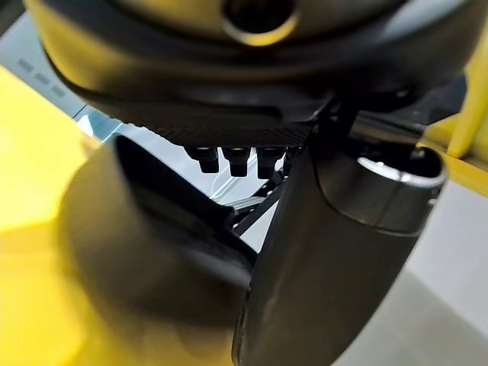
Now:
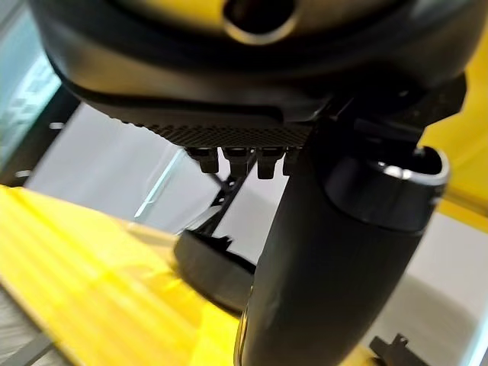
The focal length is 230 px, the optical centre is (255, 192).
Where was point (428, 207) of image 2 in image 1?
on the gripper
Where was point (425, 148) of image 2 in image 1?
on the gripper
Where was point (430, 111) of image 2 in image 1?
on the gripper
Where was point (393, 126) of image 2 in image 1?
on the gripper
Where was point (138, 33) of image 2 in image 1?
on the gripper
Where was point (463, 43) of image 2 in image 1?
on the gripper
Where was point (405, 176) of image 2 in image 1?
on the gripper
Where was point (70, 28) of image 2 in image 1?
on the gripper
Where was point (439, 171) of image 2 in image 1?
on the gripper
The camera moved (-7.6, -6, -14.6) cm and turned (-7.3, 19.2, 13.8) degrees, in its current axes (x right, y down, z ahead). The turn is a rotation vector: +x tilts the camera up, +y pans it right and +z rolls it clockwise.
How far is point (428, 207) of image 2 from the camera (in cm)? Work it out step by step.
Same point in image 1: it moves with the camera, so can't triangulate
Estimated depth ≈ 4.8 cm
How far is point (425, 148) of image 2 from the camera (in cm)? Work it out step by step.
Same point in image 1: it moves with the camera, so can't triangulate
Estimated depth ≈ 5.6 cm
